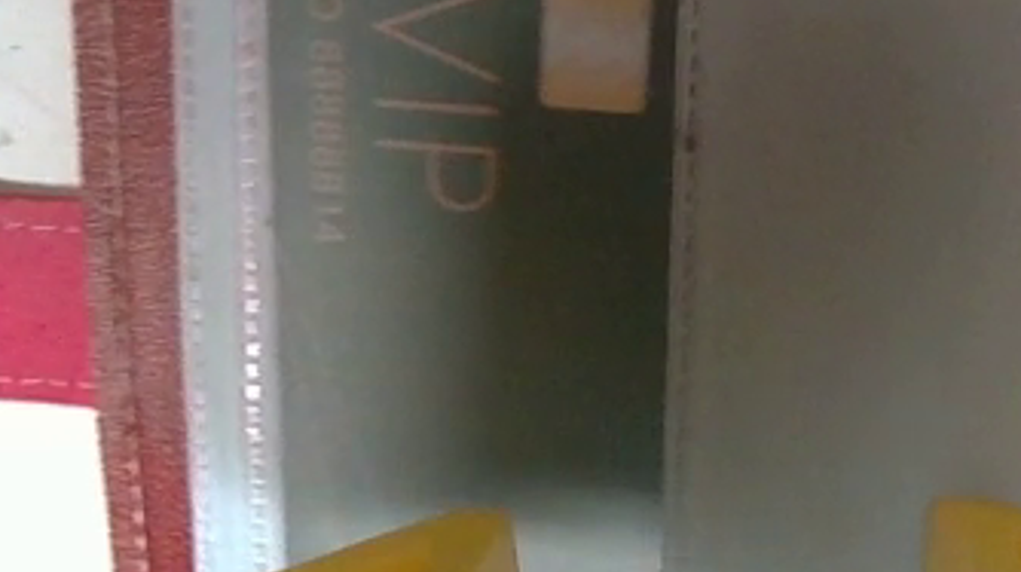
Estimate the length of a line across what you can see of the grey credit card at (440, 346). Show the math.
Actual span: about 3.4 cm
Opposite edges: (276, 341), (664, 353)
Span in pixels = sqrt((664 - 276)^2 + (353 - 341)^2) = 388 px
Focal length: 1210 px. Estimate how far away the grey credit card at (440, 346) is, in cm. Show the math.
Depth = focal length * actual span / span in pixels = 1210 * 3.4 / 388 = 10.6 cm
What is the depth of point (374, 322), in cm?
10.5
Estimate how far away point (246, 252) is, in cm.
10.5
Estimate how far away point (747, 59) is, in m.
0.098
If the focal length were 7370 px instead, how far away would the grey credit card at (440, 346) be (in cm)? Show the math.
Depth = focal length * actual span / span in pixels = 7370 * 3.4 / 388 = 64.6 cm
